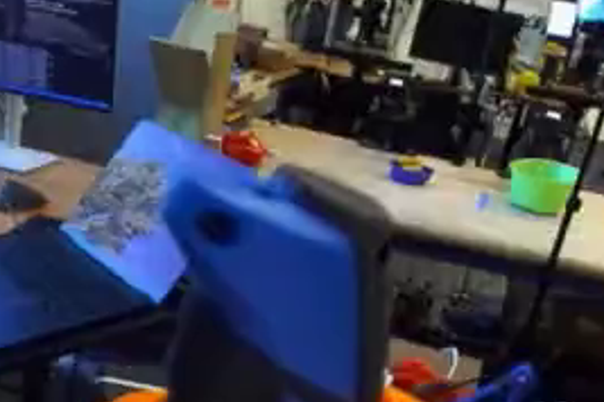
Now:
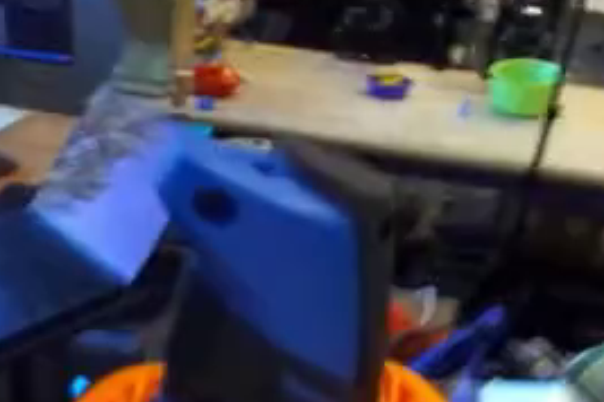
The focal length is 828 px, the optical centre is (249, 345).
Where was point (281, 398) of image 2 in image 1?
moved
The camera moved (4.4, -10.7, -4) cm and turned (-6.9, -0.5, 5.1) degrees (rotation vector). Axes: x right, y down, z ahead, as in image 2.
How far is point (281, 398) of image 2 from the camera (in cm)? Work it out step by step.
Match in image 1: it moved, so can't triangulate
Depth ~ 16.1 cm
